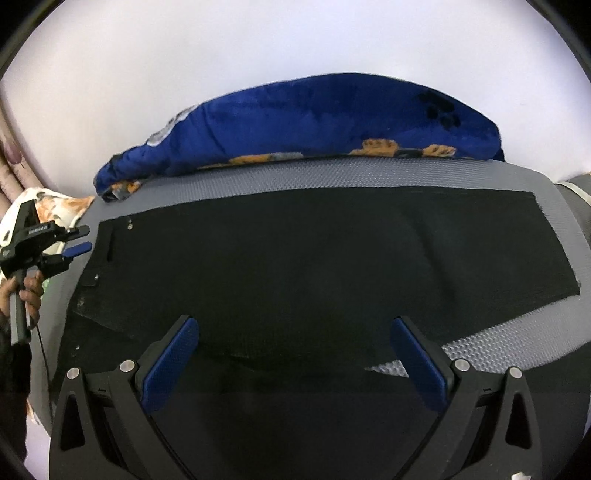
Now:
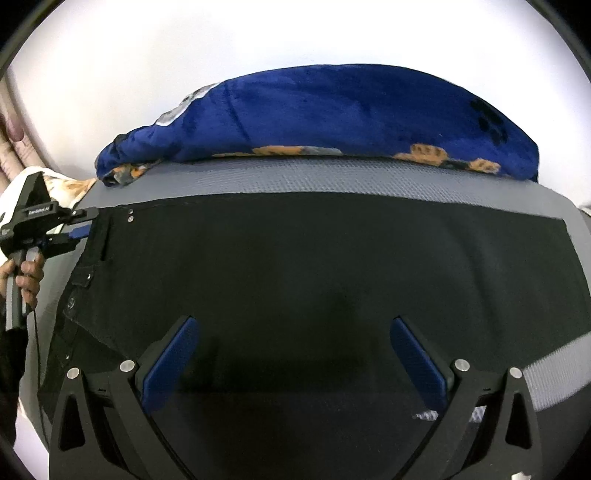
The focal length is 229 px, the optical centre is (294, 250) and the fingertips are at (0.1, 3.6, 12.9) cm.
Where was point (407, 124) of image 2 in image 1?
[357, 124]
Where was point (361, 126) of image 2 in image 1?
[316, 131]
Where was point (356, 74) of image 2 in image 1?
[309, 86]
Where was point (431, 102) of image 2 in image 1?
[377, 101]
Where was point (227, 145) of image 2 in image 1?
[207, 158]
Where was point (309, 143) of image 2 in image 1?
[275, 150]
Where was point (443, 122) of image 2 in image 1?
[390, 117]
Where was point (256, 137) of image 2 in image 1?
[230, 150]
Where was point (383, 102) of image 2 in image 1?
[334, 107]
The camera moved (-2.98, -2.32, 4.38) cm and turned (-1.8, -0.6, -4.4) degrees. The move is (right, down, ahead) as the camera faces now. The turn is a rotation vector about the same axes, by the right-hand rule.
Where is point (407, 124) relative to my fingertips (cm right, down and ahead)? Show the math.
In image 1: (357, 124)
Lens distortion: too large to triangulate
Depth by eye ≈ 20.1 cm
Right of the camera ≈ 12.5 cm
Down from the camera ≈ -13.9 cm
Offset = (right, down, depth) − fingertips = (12.5, -13.9, 20.1) − (0.1, 3.6, 12.9) = (12.4, -17.5, 7.2) cm
Between the fingers? no
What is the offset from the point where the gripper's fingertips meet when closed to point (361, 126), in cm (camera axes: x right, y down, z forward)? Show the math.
In image 1: (316, 131)
Lens distortion: too large to triangulate
Depth by eye ≈ 21.4 cm
Right of the camera ≈ 7.2 cm
Down from the camera ≈ -13.4 cm
Offset = (right, down, depth) − fingertips = (7.2, -13.4, 21.4) − (0.1, 3.6, 12.9) = (7.1, -17.0, 8.5) cm
Between the fingers? no
